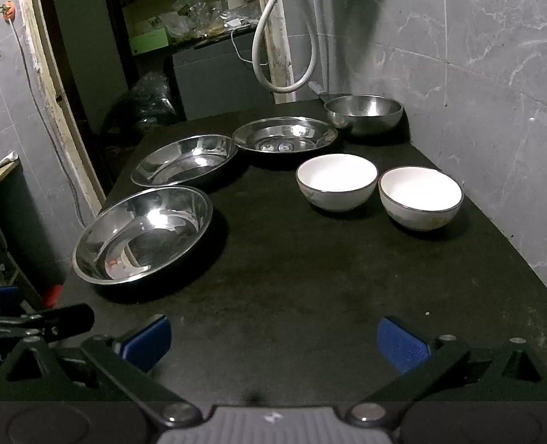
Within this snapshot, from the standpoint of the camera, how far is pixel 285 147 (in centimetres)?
47.0

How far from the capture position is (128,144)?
1.728 metres

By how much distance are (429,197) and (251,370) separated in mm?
221

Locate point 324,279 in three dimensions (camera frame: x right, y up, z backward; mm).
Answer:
(41, -47, -259)

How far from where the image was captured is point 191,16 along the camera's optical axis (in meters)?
1.691

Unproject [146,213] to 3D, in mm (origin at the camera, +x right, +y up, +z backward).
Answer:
(-148, 12, -358)

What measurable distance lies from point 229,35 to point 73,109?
66.1 cm

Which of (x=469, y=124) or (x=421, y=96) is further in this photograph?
(x=421, y=96)

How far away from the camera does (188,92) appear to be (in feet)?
3.995

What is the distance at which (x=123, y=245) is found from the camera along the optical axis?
1.063 feet

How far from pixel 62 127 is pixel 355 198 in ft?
3.317

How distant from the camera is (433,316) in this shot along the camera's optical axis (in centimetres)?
20.9

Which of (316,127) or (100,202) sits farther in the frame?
(100,202)

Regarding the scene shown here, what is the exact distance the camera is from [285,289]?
258 mm

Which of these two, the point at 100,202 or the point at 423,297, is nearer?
the point at 423,297

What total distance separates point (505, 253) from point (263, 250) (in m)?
0.230

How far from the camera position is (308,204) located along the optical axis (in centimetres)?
34.9
